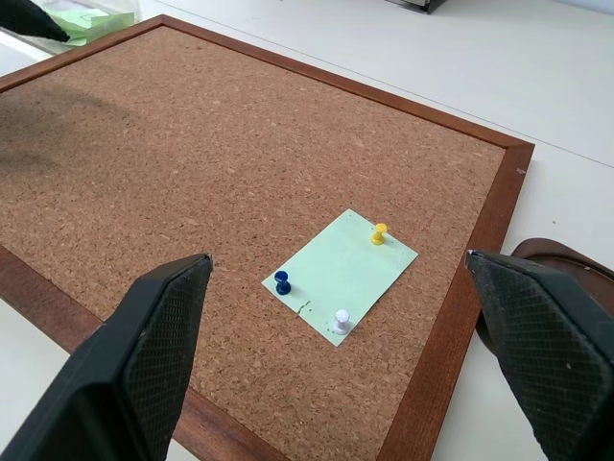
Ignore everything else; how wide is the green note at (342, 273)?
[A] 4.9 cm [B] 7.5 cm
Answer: A
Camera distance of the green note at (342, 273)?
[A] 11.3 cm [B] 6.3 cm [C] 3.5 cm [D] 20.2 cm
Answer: D
